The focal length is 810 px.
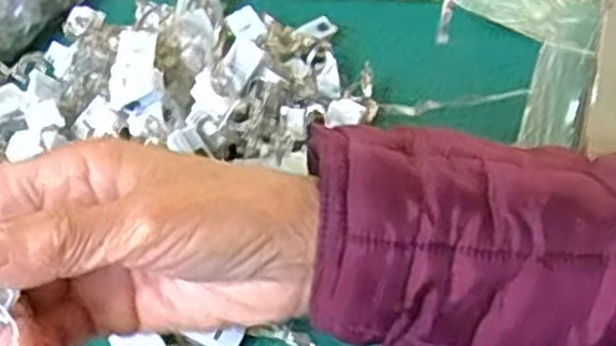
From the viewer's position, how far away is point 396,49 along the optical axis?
0.498 meters

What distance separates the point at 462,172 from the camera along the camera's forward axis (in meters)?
0.295

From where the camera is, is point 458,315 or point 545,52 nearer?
point 458,315

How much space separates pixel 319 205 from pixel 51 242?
8.7 cm

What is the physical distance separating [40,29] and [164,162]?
0.300 metres

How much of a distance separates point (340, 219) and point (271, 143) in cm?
15.5

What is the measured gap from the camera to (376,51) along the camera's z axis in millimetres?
497

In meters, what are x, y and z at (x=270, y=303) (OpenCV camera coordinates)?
(-0.013, 0.045, 0.287)

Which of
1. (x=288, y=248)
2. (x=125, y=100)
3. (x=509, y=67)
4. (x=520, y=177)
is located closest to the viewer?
(x=288, y=248)

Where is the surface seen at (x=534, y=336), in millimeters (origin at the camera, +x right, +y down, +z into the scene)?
(79, 57, 293)

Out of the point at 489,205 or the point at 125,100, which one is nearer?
the point at 489,205

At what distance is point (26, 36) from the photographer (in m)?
0.512

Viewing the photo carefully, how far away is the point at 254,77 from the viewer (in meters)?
0.428

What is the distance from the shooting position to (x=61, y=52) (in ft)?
1.605

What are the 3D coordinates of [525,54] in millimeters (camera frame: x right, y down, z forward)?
(131, -72, 491)

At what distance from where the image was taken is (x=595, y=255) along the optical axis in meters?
0.295

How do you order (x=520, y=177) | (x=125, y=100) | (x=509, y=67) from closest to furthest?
1. (x=520, y=177)
2. (x=125, y=100)
3. (x=509, y=67)

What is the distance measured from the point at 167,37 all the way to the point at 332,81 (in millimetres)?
98

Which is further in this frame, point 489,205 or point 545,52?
point 545,52

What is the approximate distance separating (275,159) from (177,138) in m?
0.052

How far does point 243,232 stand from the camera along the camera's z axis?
10.20 inches

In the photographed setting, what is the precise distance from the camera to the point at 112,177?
0.272 metres

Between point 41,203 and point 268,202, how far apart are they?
7.8cm
